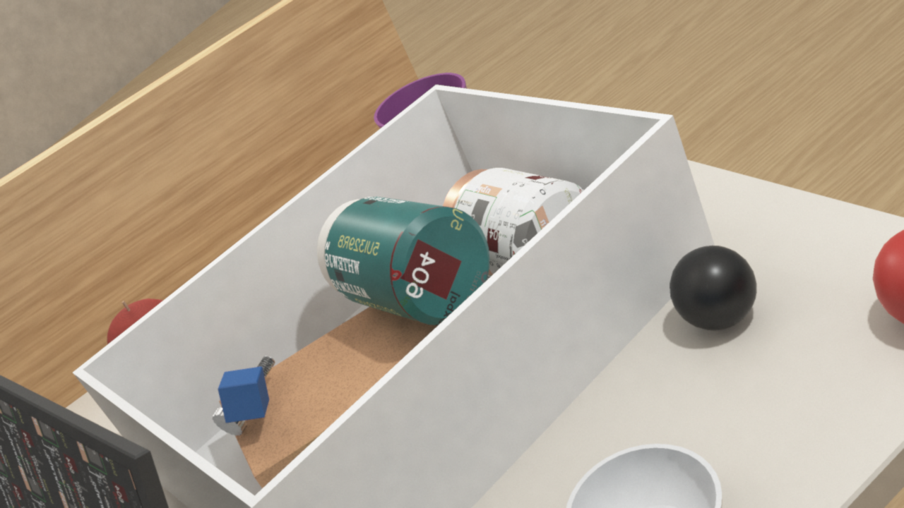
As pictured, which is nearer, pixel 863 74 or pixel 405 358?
pixel 405 358

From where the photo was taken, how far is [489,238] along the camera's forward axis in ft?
2.622

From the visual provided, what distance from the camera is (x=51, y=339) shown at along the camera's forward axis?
3.620 feet

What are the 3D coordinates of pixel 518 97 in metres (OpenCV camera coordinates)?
(0.052, -0.124, 0.851)

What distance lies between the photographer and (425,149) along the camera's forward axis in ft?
3.056

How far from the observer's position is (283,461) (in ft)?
2.381

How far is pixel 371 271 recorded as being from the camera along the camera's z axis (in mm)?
738

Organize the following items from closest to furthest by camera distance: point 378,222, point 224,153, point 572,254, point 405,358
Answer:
point 405,358
point 572,254
point 378,222
point 224,153

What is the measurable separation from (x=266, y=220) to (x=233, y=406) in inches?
6.96

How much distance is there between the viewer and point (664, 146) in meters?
0.738

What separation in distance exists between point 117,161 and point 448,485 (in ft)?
1.930

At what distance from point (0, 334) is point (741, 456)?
0.757 metres

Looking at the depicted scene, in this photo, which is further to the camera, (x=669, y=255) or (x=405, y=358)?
(x=669, y=255)

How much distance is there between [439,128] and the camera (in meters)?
0.937

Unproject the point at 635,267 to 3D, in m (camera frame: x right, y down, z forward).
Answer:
(0.126, 0.009, 0.744)

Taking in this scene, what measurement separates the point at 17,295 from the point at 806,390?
2.520 feet

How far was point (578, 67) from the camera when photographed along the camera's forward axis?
2765 millimetres
